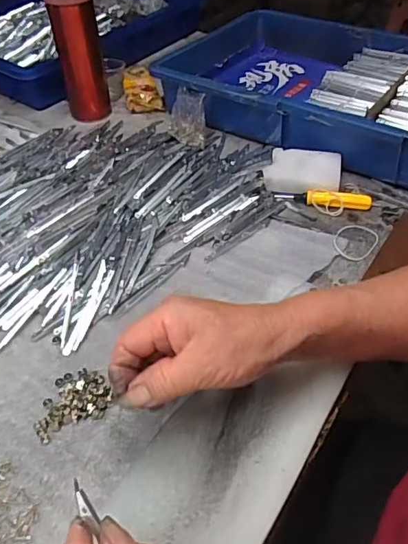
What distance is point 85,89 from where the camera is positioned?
2.163 feet

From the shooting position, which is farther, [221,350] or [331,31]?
[331,31]

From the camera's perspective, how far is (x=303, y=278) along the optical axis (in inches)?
17.37

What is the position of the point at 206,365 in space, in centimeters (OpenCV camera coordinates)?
(0.2, 5.3, 28.9)

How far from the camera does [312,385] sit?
368mm

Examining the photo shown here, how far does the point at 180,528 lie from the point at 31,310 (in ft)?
0.72

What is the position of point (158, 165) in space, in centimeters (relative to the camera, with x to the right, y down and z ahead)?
(-5.1, -11.9, 53.6)

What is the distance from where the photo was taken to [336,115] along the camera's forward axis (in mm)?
498

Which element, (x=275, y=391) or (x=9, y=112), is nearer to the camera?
(x=275, y=391)

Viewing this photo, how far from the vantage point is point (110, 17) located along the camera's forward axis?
2.460 ft

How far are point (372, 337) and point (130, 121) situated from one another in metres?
0.48

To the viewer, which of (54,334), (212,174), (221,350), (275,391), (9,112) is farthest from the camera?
(9,112)

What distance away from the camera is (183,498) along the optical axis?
0.33m

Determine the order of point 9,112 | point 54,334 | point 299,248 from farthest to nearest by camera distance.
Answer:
1. point 9,112
2. point 299,248
3. point 54,334

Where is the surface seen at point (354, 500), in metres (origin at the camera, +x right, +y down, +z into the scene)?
(0.146, 0.219, 0.498)

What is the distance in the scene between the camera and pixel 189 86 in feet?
1.95

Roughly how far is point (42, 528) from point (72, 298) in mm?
175

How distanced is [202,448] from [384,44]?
0.59 meters

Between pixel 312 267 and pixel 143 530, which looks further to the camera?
pixel 312 267

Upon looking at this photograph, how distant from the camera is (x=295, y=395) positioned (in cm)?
36.4

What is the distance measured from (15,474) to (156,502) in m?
0.10

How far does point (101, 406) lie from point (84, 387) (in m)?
0.02

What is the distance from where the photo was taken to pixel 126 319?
436mm
